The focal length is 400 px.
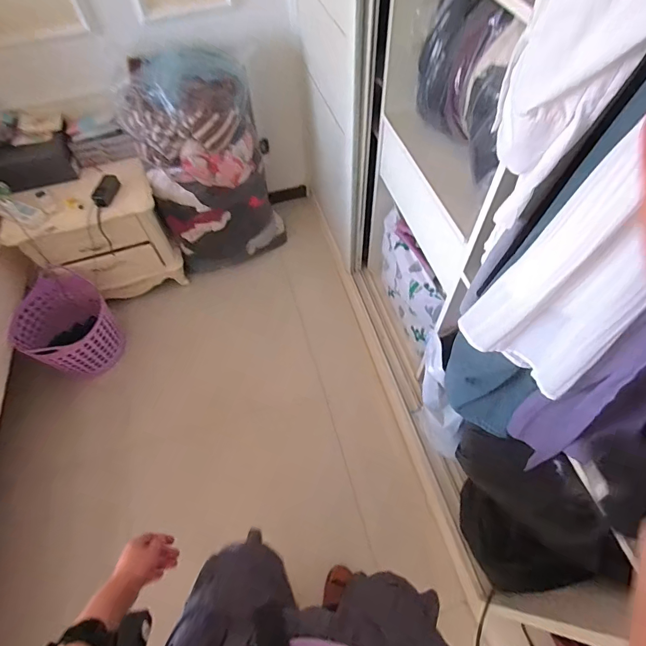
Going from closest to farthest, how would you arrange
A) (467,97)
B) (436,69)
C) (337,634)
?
(337,634)
(467,97)
(436,69)

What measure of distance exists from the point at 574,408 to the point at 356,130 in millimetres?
967

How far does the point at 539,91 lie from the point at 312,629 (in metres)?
0.64

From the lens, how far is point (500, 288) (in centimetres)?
62.0

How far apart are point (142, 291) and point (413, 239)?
1.25 m

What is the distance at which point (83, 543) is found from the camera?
5.624 ft

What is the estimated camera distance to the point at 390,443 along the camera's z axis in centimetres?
205.7

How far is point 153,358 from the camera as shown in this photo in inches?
73.63

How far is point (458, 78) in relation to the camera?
856 mm

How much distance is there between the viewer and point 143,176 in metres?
1.58

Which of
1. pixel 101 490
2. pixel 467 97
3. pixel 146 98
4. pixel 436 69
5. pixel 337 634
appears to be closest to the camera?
pixel 337 634

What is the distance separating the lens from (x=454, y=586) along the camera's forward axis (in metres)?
1.25

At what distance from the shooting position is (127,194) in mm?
1565

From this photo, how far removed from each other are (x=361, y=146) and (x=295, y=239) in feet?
3.59

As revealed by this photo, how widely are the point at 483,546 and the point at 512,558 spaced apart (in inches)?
3.40

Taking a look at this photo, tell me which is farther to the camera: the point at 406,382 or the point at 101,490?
the point at 101,490

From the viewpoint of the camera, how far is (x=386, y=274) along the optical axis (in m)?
1.61

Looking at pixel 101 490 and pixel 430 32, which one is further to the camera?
pixel 101 490

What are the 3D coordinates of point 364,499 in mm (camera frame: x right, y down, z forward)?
(215, 906, 2031)

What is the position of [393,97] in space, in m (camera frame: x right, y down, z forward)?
(0.203, -0.650, 1.138)

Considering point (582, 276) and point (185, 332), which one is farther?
point (185, 332)

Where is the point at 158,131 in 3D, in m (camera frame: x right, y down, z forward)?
(-0.603, -0.700, 1.446)

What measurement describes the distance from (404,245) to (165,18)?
48.32 inches
